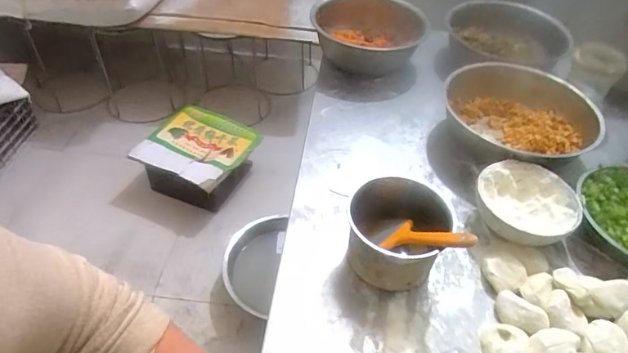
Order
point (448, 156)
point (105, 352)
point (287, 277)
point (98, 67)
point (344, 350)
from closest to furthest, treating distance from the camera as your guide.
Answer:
point (105, 352)
point (344, 350)
point (287, 277)
point (448, 156)
point (98, 67)

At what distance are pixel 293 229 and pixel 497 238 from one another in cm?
29.5

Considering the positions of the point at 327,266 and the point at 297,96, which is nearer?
the point at 327,266

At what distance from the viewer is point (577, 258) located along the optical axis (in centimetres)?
64.5

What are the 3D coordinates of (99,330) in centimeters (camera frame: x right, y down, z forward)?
(-15.6, 11.2, 33.3)

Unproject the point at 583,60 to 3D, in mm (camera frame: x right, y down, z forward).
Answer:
(503, -218, 857)

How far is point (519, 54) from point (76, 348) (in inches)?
39.46

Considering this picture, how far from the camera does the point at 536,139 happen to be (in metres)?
0.771

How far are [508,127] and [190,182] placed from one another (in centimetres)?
102.5

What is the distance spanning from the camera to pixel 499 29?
1.013 meters

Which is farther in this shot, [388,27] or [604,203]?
[388,27]

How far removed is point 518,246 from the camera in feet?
2.116

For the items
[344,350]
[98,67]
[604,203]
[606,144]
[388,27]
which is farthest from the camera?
[98,67]

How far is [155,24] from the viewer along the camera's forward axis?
1.749 m

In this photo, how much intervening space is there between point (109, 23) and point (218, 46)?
666 mm

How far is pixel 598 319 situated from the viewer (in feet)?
1.844

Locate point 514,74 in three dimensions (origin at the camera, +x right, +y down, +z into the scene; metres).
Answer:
(0.378, -0.192, 0.864)

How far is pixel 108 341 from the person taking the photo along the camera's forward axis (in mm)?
335

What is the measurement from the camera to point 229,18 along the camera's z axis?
1765mm

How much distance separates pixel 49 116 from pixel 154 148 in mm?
763

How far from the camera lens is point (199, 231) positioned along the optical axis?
157.2cm

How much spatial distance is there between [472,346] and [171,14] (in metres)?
1.570

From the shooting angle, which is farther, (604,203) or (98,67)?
(98,67)
